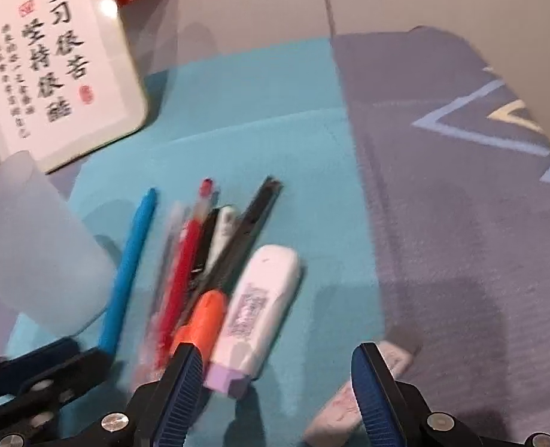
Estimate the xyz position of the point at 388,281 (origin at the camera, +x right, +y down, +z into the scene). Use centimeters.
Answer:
(5.7, 2.9, 17.9)

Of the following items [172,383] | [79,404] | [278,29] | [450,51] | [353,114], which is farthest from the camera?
[278,29]

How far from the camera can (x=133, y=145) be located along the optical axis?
12.97 inches

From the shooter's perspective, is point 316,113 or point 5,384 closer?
point 5,384

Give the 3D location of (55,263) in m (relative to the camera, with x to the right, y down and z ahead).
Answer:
(-0.121, 0.020, 0.176)

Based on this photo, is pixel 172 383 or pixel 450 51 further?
pixel 450 51

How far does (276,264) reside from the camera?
18.0 centimetres

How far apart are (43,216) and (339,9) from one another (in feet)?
1.798

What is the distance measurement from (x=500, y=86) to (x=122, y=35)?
35.7 centimetres

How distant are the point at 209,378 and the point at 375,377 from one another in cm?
8.7

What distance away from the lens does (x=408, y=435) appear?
6.8 centimetres

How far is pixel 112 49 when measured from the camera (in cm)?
30.9

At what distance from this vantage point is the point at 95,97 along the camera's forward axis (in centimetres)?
32.4

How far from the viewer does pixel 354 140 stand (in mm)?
259

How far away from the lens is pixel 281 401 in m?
0.150

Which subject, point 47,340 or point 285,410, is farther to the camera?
point 47,340

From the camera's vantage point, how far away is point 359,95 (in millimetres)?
299

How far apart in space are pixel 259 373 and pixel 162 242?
4.48 inches

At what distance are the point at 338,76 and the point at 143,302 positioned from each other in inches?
10.38

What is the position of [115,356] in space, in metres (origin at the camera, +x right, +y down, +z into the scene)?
(-0.089, 0.073, 0.183)

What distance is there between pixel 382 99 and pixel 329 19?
13.70 inches

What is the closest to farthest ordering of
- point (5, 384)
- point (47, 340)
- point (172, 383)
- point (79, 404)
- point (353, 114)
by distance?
point (172, 383) → point (5, 384) → point (79, 404) → point (47, 340) → point (353, 114)

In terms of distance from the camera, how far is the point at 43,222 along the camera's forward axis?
0.544 ft
